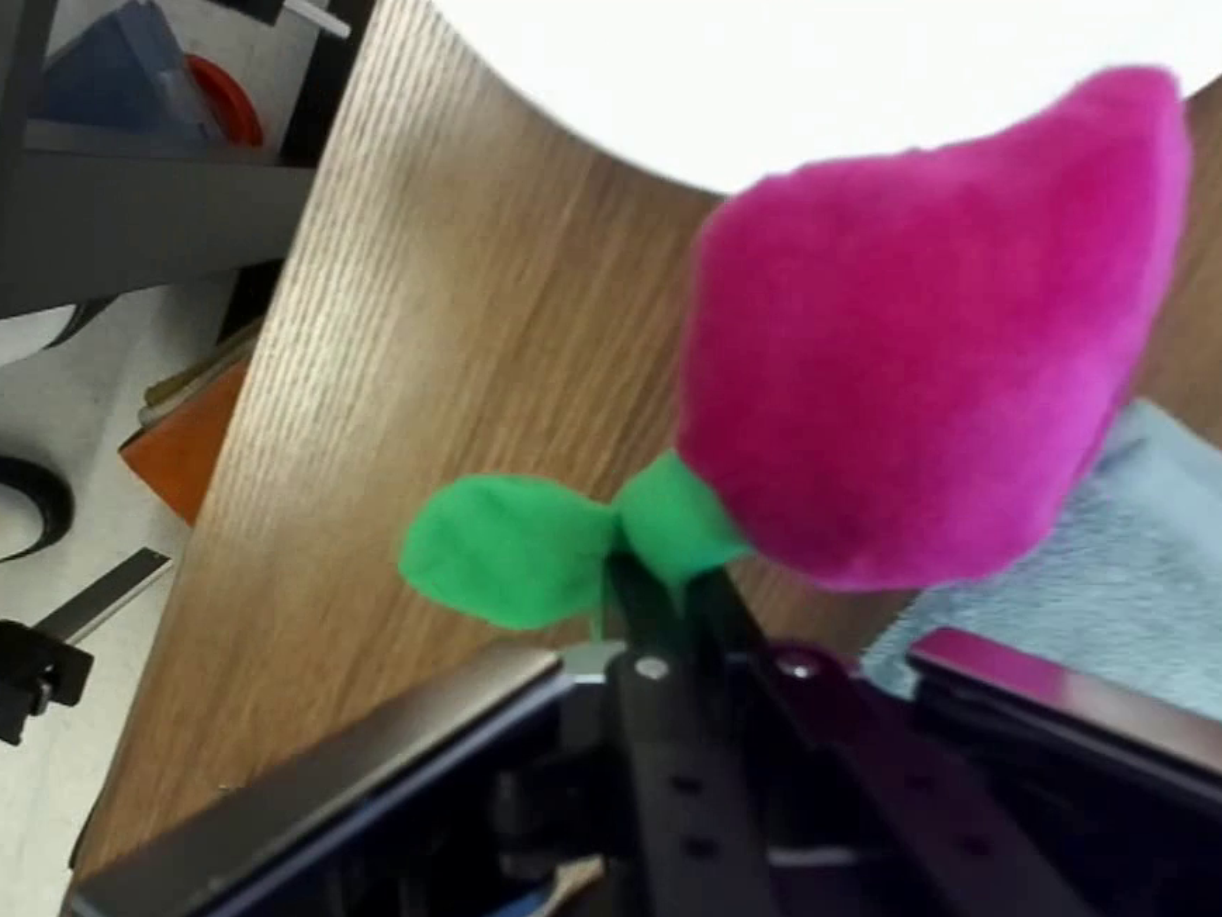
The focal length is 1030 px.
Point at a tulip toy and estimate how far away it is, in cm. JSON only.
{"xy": [927, 336], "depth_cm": 12.0}
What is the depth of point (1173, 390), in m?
0.278
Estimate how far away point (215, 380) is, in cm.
84.8
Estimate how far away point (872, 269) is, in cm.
12.3
